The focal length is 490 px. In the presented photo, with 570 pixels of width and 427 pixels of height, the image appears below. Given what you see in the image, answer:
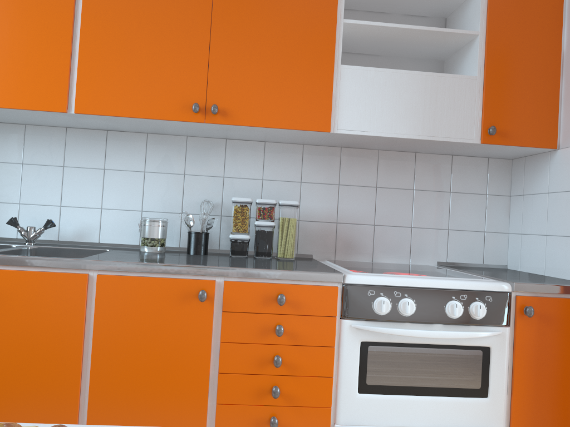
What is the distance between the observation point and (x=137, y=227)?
2.33m

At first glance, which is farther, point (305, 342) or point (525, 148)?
point (525, 148)

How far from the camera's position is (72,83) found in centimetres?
198

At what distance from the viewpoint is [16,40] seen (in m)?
1.96

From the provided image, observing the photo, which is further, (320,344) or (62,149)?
(62,149)

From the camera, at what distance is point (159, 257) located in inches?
74.6

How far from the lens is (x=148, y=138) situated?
2.34 meters

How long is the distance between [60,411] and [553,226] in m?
2.06

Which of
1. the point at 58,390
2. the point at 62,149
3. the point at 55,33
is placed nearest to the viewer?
the point at 58,390

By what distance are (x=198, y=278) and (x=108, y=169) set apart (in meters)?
0.92

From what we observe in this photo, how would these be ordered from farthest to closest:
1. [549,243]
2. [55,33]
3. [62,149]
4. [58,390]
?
[62,149] > [549,243] > [55,33] > [58,390]

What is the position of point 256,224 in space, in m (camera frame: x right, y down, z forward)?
(-0.06, 0.07, 2.16)

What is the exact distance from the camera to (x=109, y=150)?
2325mm

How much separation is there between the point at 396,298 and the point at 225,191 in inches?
39.3

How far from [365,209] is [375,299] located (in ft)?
2.52

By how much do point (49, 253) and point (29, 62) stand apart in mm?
794

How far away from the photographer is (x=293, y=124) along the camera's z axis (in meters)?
2.03

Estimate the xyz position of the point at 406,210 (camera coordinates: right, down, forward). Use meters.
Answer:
(0.67, 0.01, 2.43)

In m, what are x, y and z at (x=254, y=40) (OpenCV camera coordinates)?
(-0.07, -0.69, 2.03)

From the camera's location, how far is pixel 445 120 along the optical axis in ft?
6.87

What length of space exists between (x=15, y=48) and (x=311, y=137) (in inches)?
49.4

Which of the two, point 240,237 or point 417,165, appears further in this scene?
point 417,165

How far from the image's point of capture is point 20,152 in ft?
7.52
